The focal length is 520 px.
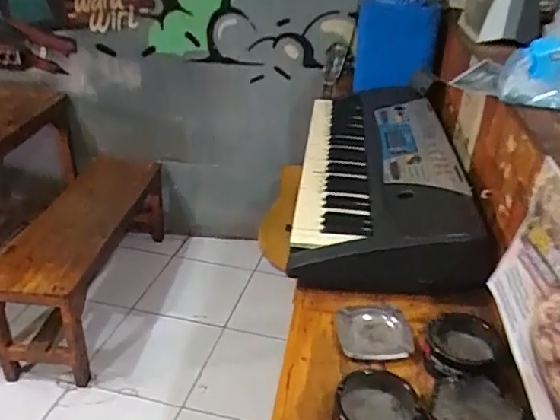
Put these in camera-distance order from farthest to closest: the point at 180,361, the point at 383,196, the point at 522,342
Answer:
the point at 180,361 → the point at 383,196 → the point at 522,342

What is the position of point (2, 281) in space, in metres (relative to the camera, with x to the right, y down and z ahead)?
(-0.822, 0.214, 1.594)

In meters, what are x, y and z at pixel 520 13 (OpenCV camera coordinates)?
(0.604, -0.495, 1.272)

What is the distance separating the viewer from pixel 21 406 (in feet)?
5.91

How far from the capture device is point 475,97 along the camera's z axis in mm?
1088

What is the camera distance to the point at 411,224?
98.6cm

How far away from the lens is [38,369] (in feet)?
5.96

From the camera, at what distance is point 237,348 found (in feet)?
6.58

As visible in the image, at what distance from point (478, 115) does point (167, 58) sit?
5.498 ft

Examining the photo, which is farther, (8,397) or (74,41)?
(74,41)

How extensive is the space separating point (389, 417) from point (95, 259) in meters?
1.33

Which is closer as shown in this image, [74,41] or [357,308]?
[357,308]

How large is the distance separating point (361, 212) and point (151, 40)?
1.73 m

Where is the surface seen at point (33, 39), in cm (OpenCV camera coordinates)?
(-104.0, -71.8, 225.7)

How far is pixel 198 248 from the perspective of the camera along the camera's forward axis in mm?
2492

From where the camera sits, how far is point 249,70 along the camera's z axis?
2.33 meters

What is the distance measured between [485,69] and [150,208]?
5.749 ft

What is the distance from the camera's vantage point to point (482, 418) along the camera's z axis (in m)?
0.64

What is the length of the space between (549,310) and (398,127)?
2.756ft

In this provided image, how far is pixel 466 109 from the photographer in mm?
1186

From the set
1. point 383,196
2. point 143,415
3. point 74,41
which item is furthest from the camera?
point 74,41

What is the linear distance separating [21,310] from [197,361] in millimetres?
636

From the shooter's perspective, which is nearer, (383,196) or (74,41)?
(383,196)
